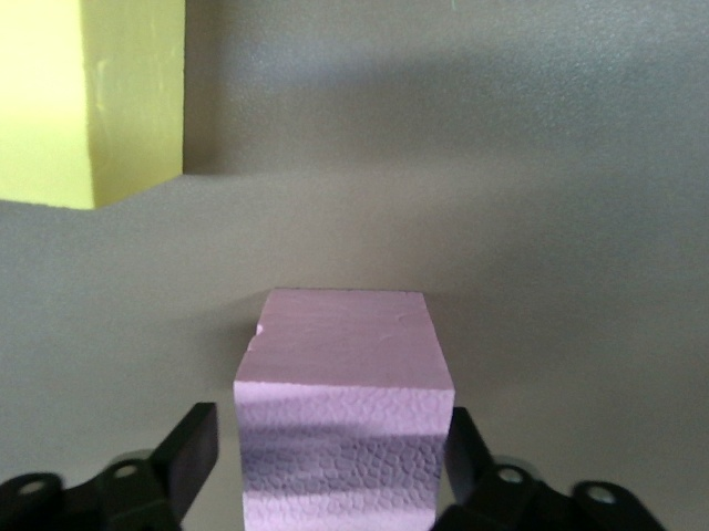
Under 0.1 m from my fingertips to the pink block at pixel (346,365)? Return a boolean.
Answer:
true
